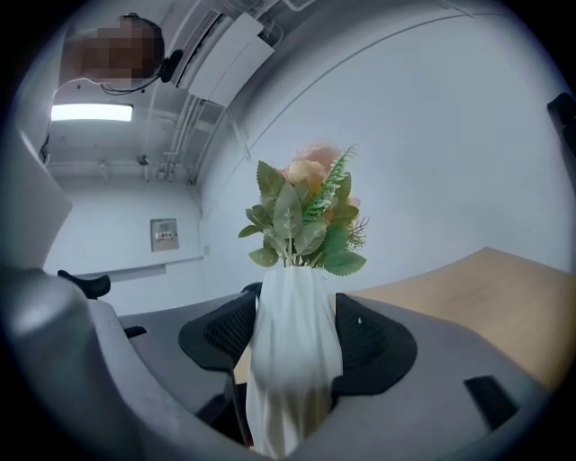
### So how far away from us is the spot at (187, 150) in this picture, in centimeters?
165.7 centimeters

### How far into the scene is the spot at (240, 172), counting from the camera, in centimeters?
126.7 centimeters

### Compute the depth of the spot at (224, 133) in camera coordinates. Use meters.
1.522 meters

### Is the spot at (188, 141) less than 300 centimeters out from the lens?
yep

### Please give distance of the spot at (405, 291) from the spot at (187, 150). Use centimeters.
286.8 centimeters

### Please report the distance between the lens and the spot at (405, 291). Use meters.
0.369 meters

